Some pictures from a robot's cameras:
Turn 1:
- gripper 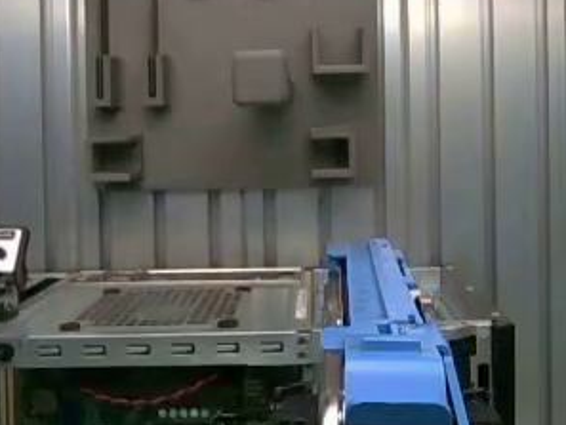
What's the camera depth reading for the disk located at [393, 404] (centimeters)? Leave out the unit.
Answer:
12.3
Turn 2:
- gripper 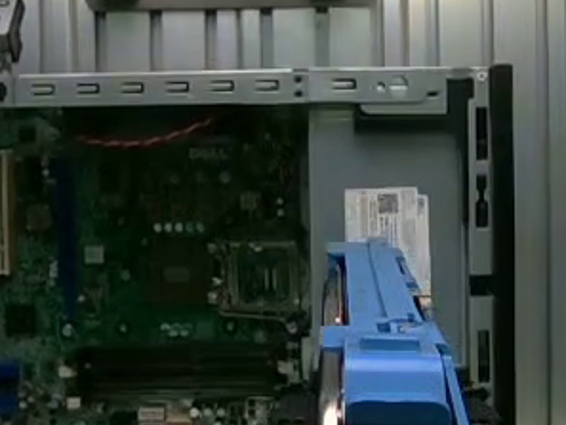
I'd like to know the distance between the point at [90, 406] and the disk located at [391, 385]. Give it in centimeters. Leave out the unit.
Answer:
46.2
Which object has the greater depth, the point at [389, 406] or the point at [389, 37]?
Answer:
point at [389, 37]
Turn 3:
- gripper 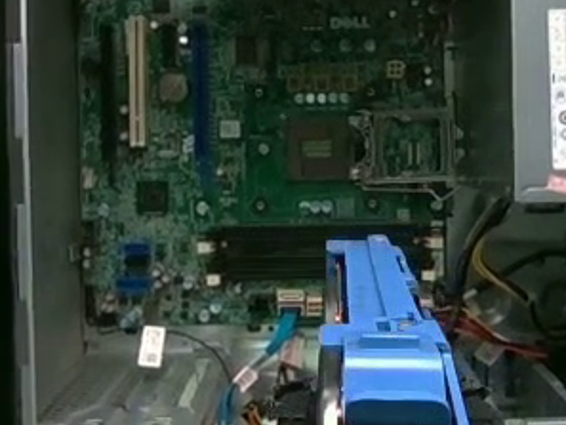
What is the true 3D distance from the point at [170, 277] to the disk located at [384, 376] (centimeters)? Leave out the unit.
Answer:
39.6
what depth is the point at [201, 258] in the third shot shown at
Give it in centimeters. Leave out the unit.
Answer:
51.3
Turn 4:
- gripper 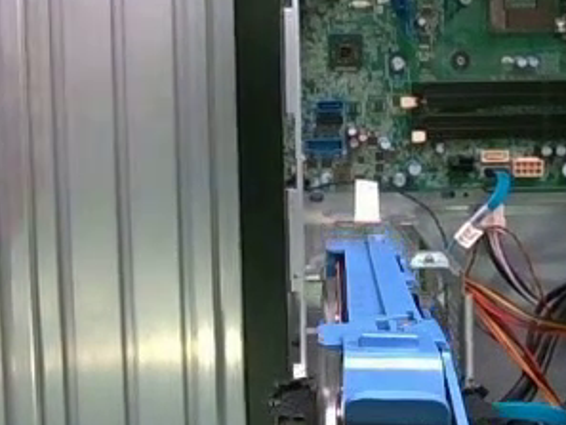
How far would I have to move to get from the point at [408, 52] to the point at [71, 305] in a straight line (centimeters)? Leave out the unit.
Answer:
27.5
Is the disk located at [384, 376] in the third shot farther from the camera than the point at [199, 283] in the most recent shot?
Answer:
no
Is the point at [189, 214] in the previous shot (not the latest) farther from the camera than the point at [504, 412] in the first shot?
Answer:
yes
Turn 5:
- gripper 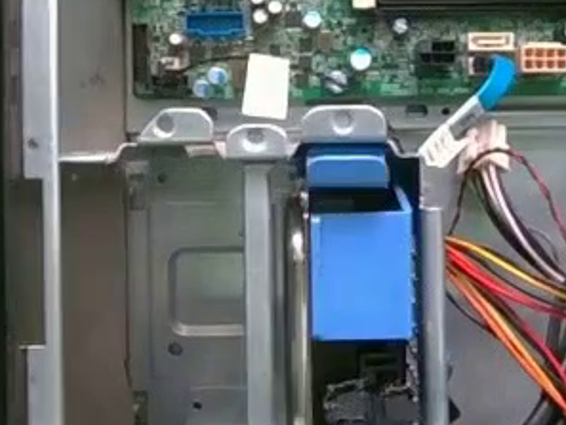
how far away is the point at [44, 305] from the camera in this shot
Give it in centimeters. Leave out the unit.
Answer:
14.9
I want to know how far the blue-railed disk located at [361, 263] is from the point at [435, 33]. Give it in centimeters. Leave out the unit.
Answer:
15.8
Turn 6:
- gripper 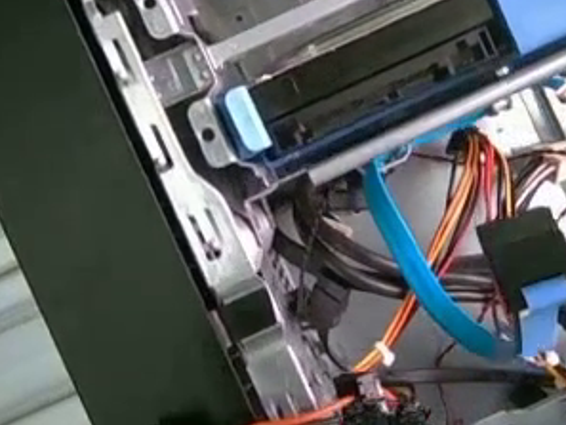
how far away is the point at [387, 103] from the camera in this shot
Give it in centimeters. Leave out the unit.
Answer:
19.5
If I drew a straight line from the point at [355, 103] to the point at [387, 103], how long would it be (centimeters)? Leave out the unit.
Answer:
0.9
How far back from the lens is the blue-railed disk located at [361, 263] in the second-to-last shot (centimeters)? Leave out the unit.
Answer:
15.5
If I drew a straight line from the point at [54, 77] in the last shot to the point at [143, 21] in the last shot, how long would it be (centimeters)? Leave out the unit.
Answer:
2.7
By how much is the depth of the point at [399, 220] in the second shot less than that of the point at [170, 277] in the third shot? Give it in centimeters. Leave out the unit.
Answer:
13.0
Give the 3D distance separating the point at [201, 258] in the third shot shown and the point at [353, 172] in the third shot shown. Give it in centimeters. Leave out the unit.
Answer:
11.7
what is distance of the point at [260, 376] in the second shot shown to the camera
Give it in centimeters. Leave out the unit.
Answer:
54.1
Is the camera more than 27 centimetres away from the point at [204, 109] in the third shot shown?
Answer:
yes
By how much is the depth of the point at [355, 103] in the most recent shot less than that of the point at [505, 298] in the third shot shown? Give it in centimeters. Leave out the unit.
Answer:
32.5
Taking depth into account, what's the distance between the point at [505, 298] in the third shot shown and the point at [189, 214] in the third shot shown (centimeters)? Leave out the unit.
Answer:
22.3
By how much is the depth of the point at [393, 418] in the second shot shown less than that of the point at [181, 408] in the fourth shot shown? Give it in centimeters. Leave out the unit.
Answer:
39.2
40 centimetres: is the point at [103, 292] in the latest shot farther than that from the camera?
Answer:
no
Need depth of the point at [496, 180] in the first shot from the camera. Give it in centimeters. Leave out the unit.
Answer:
53.9
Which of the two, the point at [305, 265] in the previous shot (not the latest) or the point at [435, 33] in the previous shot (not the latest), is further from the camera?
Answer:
point at [435, 33] in the previous shot (not the latest)
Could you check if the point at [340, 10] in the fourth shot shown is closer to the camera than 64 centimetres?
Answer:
yes
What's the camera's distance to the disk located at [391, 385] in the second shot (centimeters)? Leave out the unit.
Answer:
12.7
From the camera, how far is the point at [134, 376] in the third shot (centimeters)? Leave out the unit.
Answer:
47.4
